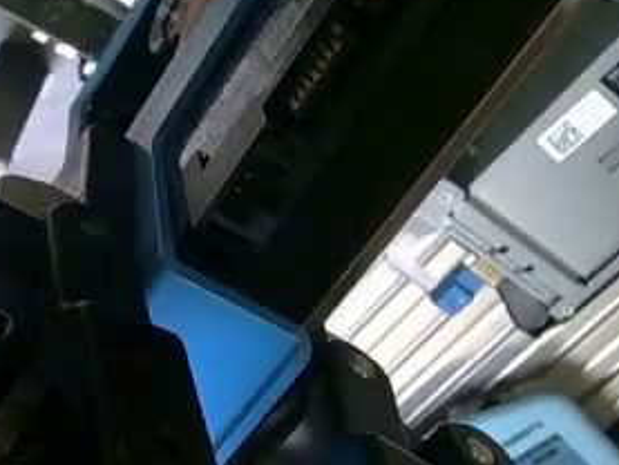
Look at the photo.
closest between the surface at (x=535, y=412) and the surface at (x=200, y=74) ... the surface at (x=200, y=74)
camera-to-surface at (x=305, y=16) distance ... 12.8 centimetres
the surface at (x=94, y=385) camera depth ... 8.0 centimetres
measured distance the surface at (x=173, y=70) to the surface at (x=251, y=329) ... 6.0 centimetres
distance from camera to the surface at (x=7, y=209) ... 10.9 centimetres
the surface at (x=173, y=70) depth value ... 15.9 centimetres
